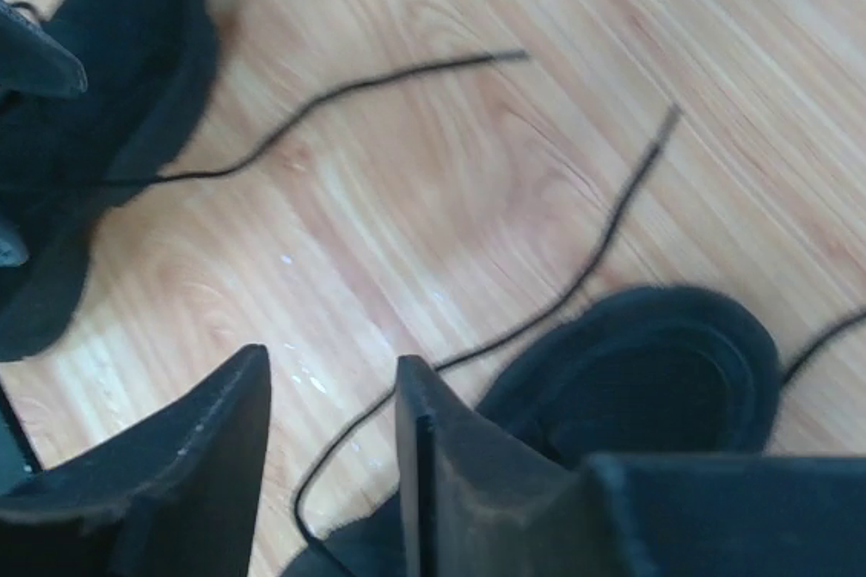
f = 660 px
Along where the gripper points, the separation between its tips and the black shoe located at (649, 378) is 4.1 centimeters.
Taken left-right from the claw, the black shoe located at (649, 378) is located 10.9 centimeters to the right.
